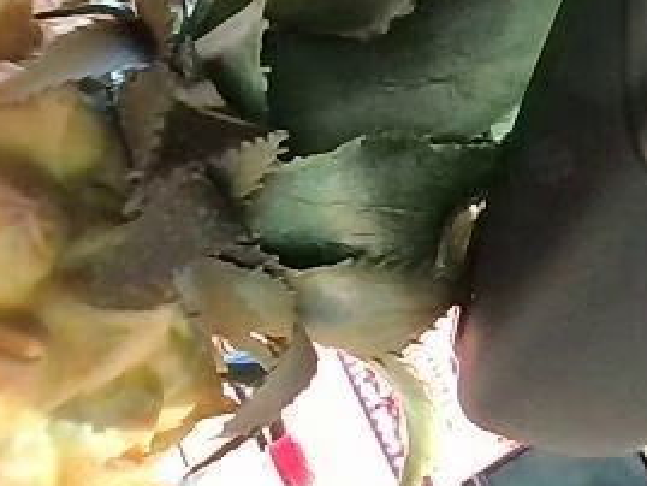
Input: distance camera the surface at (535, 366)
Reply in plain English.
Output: Close to 7.5 cm.
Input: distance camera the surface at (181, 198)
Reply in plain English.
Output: Close to 8.1 cm.
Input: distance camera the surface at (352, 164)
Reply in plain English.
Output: Close to 7.6 cm.
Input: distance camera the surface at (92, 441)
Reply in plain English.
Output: Close to 8.9 cm.
